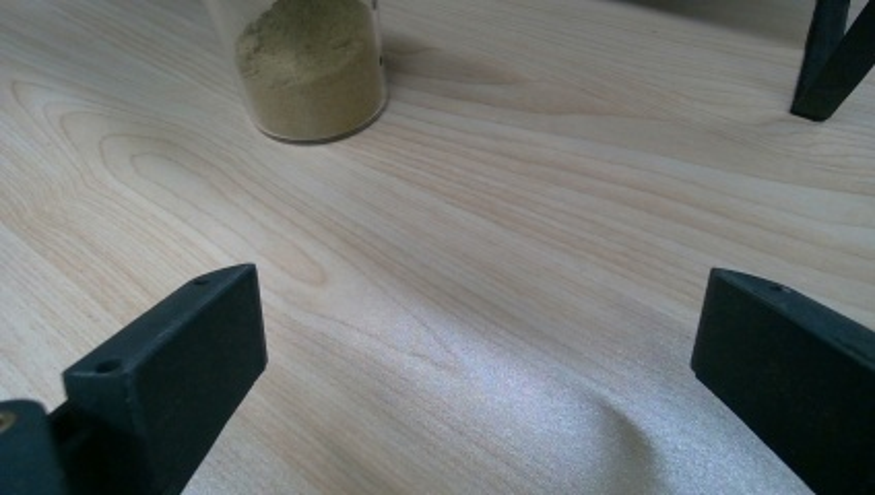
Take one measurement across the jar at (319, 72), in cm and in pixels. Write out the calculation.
Actual size ≈ 4.5 cm
Opposite edges: (238, 72), (384, 72)
Apparent size = 384 − 238 = 146 px
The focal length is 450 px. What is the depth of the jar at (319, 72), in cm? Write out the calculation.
Depth = focal length × actual size ÷ apparent size = 450 × 4.5 ÷ 146 = 13.9 cm
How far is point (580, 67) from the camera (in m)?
0.173
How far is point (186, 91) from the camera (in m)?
0.169
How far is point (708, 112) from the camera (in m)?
0.155
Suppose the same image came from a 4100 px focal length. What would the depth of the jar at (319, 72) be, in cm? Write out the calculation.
Depth = focal length × actual size ÷ apparent size = 4100 × 4.5 ÷ 146 = 126.4 cm
